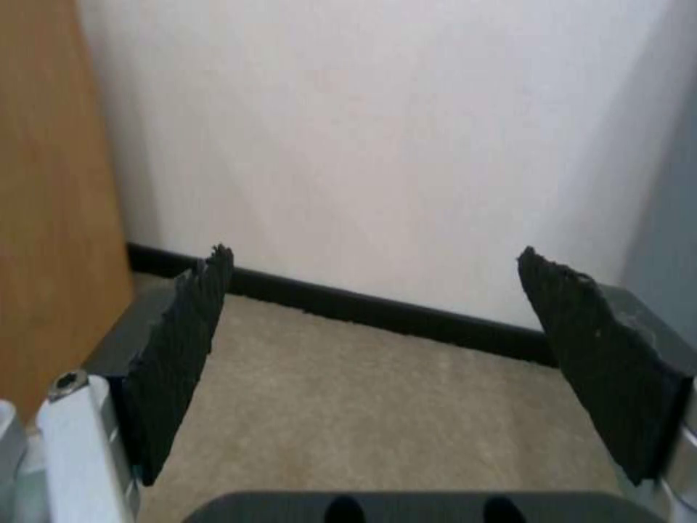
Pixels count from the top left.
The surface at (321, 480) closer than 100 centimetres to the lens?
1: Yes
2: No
1: Yes
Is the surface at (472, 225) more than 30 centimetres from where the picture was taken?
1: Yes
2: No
1: Yes
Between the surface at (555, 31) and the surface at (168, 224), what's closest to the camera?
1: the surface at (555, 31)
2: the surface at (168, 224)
1: the surface at (555, 31)
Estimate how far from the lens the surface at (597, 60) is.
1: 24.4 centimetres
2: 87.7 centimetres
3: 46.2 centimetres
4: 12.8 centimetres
3: 46.2 centimetres
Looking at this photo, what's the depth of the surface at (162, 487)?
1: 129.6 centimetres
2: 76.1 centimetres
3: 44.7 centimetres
3: 44.7 centimetres
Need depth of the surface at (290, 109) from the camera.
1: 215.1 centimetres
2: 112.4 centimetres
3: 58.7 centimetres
3: 58.7 centimetres
